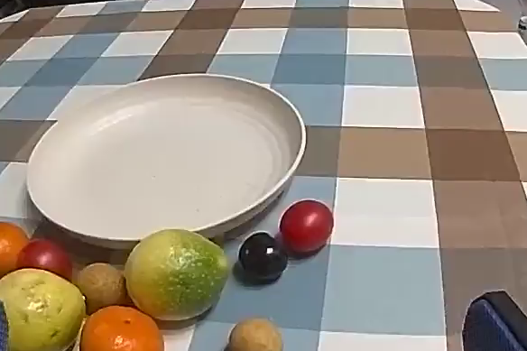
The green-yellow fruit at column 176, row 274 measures 4.9 centimetres across.
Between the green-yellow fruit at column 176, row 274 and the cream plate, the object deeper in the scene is the cream plate.
